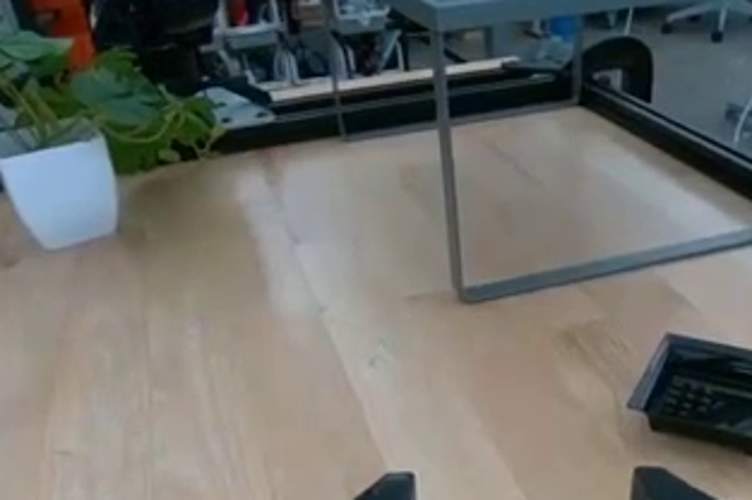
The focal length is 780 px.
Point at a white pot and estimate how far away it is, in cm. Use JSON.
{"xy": [61, 179], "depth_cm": 49.8}
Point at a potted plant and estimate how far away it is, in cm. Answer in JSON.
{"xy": [87, 123], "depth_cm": 50.0}
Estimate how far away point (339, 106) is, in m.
0.700
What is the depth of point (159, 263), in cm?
50.4
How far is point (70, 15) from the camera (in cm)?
231.6
